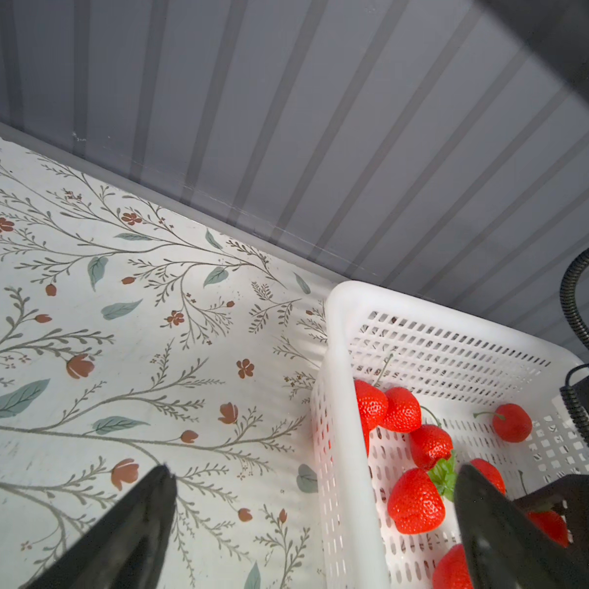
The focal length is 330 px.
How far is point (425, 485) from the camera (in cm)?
24.9
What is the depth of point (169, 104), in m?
0.32
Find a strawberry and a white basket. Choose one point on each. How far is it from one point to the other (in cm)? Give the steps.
Strawberry: pixel (415, 504), depth: about 24.5 cm
White basket: pixel (470, 364), depth: about 33.1 cm
Difference across the image: about 11.5 cm
Depth difference = 33.1 - 24.5 = 8.6 cm
Total distance = sqrt(difference across the image^2 + depth difference^2) = sqrt(11.5^2 + 8.6^2) = 14.4 cm
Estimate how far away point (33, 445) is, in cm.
18.9
